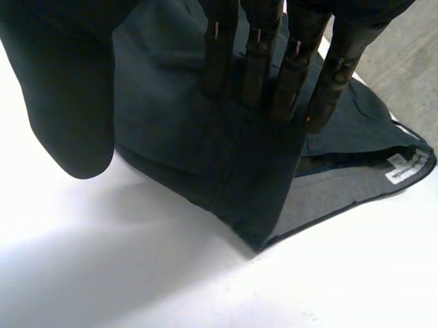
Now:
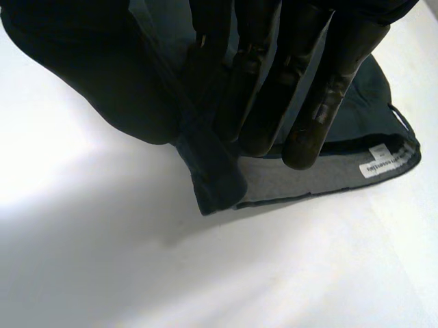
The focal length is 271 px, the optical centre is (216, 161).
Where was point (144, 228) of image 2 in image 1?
out of view
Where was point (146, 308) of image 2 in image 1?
out of view
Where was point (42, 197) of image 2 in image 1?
out of view
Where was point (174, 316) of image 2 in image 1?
out of view
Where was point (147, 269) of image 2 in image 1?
out of view
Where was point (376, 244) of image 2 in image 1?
out of view
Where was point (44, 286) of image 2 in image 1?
out of view
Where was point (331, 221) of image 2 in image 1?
out of view
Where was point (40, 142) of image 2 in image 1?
out of view
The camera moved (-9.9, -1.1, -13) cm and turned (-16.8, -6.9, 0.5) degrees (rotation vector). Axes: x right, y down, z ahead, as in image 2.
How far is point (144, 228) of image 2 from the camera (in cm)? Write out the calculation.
Same point in image 1: out of view, so can't triangulate
Depth ≈ 22.1 cm
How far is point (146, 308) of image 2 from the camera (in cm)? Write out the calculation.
Same point in image 1: out of view, so can't triangulate
Depth ≈ 20.6 cm
